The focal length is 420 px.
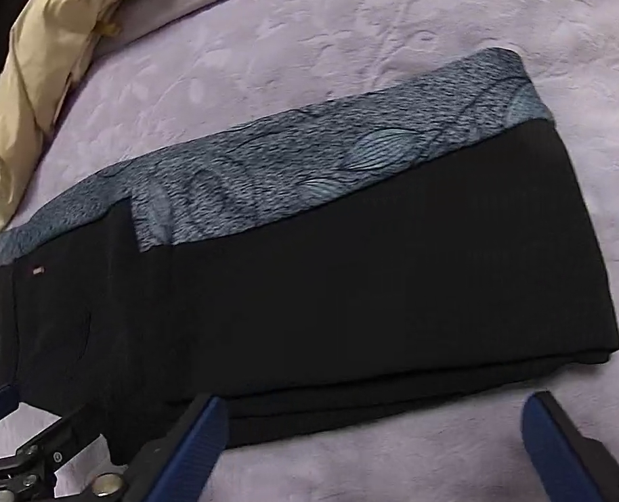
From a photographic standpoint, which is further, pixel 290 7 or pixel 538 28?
pixel 290 7

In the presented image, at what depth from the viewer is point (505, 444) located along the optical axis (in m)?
0.159

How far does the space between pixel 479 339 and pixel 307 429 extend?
0.098m

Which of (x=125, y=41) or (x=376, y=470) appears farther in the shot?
(x=125, y=41)

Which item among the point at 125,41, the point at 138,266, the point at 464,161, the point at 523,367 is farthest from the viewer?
the point at 125,41

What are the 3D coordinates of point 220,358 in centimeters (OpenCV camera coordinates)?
(-4.6, 5.3, 20.2)

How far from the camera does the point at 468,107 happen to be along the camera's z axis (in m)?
0.180

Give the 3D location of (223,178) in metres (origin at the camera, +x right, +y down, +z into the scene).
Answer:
(-0.048, -0.040, 0.225)

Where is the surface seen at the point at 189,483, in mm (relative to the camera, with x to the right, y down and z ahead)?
(-31, 55, 87)

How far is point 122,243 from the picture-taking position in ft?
0.898

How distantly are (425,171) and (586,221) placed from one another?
76mm

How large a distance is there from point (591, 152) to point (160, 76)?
0.336 m

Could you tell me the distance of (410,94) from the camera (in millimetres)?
197

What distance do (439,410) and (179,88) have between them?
30.0cm

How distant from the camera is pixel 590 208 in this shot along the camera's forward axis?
173 millimetres

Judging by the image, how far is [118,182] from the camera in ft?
0.924

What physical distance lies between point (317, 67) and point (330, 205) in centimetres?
11.1

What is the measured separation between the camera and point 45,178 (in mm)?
389

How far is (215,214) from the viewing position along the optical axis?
0.225 metres

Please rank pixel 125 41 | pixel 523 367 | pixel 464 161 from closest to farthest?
pixel 523 367
pixel 464 161
pixel 125 41

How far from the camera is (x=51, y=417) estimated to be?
1.006 feet

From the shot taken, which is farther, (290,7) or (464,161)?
(290,7)

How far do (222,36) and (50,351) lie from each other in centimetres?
30.5
